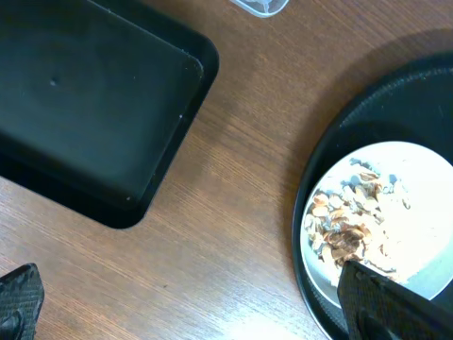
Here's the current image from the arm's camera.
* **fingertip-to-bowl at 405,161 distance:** 323 millimetres
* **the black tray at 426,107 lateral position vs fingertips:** Right by 250 millimetres
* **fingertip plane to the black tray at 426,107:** 252 millimetres
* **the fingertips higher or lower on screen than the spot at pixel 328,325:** Higher
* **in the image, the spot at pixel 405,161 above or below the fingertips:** Above
